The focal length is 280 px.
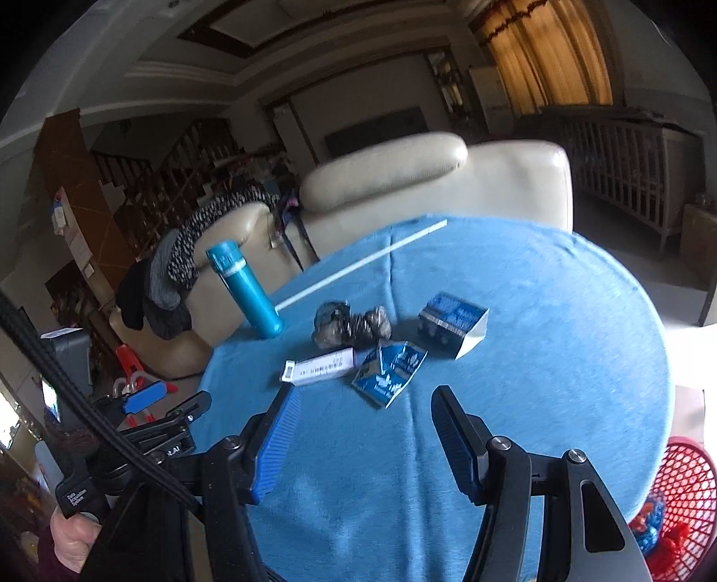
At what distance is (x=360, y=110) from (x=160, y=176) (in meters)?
3.185

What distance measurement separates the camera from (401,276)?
567 millimetres

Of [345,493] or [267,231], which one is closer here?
[345,493]

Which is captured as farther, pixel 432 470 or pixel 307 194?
pixel 307 194

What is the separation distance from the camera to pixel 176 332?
1087 millimetres

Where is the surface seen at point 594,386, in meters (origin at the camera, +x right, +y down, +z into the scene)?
(0.263, 0.081, 0.223)

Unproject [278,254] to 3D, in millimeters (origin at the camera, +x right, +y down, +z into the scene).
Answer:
(-288, -209, 893)

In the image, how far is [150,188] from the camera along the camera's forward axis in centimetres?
217.0

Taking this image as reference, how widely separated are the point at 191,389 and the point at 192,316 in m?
0.805

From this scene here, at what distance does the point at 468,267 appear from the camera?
50.5 cm

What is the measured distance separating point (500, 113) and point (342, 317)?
458.3 cm

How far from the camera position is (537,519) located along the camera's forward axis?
15.4cm

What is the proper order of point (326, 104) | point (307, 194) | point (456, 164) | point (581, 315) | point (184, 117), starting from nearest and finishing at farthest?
point (581, 315), point (456, 164), point (307, 194), point (184, 117), point (326, 104)

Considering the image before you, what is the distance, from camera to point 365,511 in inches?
8.88

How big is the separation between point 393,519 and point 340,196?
2.520 ft

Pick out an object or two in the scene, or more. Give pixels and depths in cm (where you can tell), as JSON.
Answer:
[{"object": "blue box", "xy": [453, 323], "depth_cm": 34.7}, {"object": "crumpled blue carton", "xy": [389, 373], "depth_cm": 35.2}, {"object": "red mesh basket", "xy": [681, 506]}, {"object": "white slim box", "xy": [319, 367], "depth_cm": 40.7}, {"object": "dark crumpled wrapper", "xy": [352, 325], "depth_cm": 40.8}, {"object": "teal flask", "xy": [244, 289], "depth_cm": 50.4}]

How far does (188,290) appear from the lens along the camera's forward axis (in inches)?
39.07

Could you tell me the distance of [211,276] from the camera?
96.3 cm
